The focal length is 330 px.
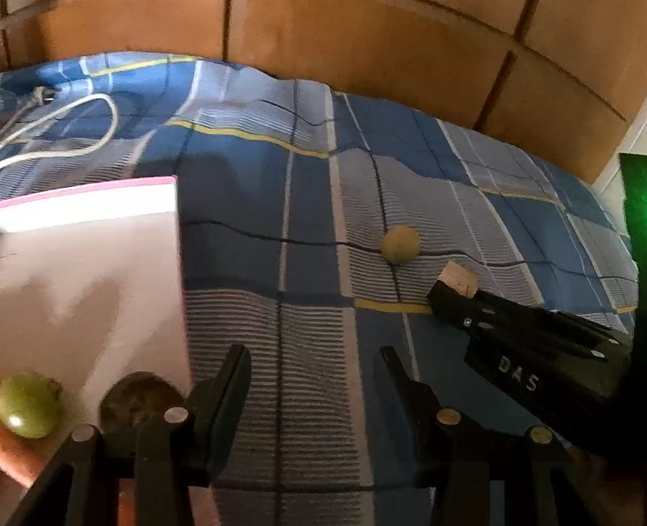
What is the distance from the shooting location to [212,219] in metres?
0.212

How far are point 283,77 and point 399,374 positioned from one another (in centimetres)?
40.7

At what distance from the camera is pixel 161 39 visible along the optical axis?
1.002 ft

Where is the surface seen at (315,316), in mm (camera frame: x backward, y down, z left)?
(-185, 31, 4)

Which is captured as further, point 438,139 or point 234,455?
point 438,139

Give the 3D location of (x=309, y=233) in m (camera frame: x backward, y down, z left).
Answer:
(-0.227, -0.021, 0.010)

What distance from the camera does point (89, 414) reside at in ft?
0.374

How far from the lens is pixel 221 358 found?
153mm

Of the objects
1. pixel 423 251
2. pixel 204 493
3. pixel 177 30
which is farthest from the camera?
pixel 177 30

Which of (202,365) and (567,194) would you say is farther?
(567,194)

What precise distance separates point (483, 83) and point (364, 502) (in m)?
0.515

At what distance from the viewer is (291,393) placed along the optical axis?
0.492 ft

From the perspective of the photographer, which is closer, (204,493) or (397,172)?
(204,493)

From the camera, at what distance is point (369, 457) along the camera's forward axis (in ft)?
0.448

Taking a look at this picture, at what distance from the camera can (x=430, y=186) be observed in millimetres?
295

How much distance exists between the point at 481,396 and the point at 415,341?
0.187 feet

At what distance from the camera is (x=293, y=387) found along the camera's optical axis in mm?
153

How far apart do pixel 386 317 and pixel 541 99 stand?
0.487 metres

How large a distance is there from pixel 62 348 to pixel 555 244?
1.423ft

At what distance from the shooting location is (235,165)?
0.826 ft

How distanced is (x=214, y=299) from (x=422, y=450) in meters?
0.139

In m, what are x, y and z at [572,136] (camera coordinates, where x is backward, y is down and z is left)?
(-0.442, -0.240, -0.475)

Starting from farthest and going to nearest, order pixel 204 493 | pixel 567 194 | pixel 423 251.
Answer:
pixel 567 194
pixel 423 251
pixel 204 493
